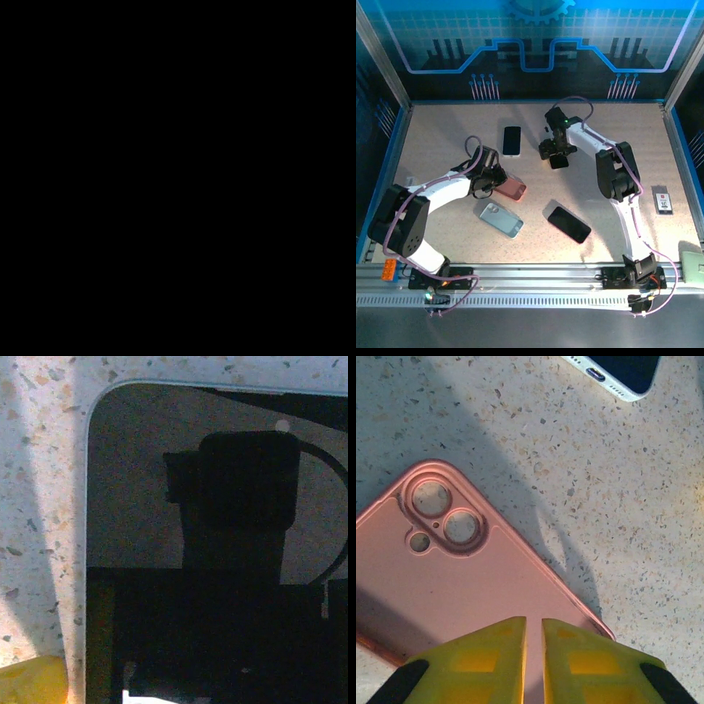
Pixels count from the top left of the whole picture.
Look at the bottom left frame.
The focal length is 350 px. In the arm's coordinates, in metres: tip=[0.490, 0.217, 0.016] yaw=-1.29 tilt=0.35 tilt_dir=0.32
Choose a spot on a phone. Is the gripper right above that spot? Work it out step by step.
Phone: at (245, 507)
Going straight down, the gripper lands at: (216, 673)
Error right in the picture ≈ 0.008 m
Error up in the picture ≈ 0.045 m
Picture right, in the arm's axes = (cos(yaw), sin(yaw)) = (cos(-1.29), sin(-1.29)) = (0.277, -0.961)
Picture up, in the arm's axes = (-sin(yaw), cos(yaw)) = (0.961, 0.277)
Move = error right × picture right + error up × picture up = 0.008 × (0.277, -0.961) + 0.045 × (0.961, 0.277) = (0.045, 0.005) m
Goal = tip + move = (0.490, 0.217) + (0.045, 0.005) = (0.535, 0.222) m
Length of the move = √(0.045² + 0.005²) = 0.045 m
Lined up (within 0.02 m)? 0.045 ≥ 0.02, so no
